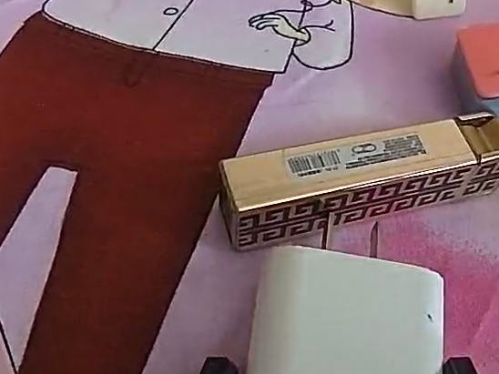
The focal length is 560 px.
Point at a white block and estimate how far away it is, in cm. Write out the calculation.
Position in the image: (342, 369)
Endpoints: (250, 346), (441, 365)
Apparent span = sqrt((441 - 250)^2 + (365 - 346)^2) = 192 px
True span: about 3.9 cm
Distance = focal length * true span / apparent span = 560 * 3.9 / 192 = 11.4 cm
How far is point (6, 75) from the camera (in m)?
0.137
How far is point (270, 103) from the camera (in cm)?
15.4
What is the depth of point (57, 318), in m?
0.116
